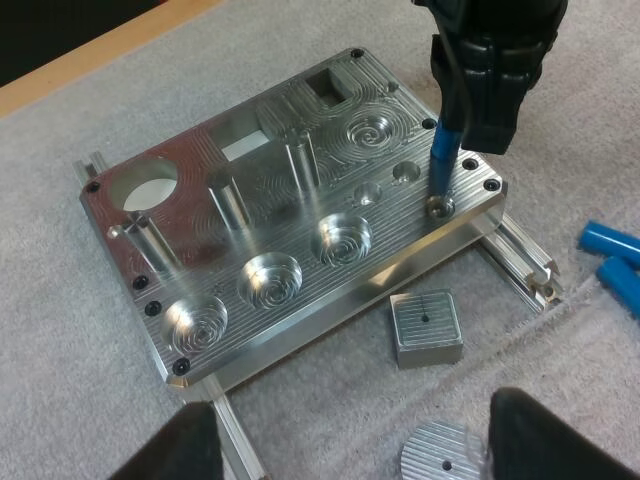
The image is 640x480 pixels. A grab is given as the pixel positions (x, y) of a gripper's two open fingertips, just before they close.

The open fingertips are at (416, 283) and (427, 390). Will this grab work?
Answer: No

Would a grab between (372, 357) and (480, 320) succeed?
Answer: Yes

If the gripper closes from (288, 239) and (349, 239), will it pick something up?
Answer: No

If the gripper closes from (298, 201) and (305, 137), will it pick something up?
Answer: Yes

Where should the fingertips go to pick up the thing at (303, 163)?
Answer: [[277, 146], [331, 191]]

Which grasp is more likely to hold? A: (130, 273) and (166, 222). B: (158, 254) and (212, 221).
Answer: A

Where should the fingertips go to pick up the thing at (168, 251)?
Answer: [[127, 267], [182, 232]]

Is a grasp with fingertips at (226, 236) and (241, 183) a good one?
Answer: Yes

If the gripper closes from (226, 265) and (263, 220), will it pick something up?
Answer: No

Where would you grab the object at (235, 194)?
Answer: [[203, 211], [261, 205]]

